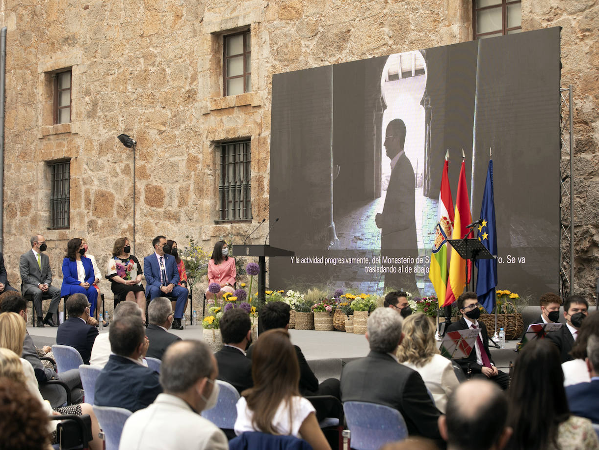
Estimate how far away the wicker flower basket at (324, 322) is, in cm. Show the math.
Edges: (314, 321), (333, 321)
Actual size ≈ 24.5 cm
Size in the image = 333 − 314 = 19 px
Focal length ≈ 810 px
Depth = focal length × actual size ÷ size in the image = 810 × 24.5 ÷ 19 = 1044.5 cm
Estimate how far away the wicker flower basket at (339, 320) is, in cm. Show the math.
Edges: (339, 308), (339, 331)
Actual size ≈ 28.2 cm
Size in the image = 331 − 308 = 23 px
Depth = focal length × actual size ÷ size in the image = 810 × 28.2 ÷ 23 = 993.1 cm
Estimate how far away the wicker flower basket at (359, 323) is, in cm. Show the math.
Edges: (361, 311), (359, 334)
Actual size ≈ 28.2 cm
Size in the image = √((361 − 359)² + (334 − 311)²) = 23 px
Depth = focal length × actual size ÷ size in the image = 810 × 28.2 ÷ 23 = 993.1 cm
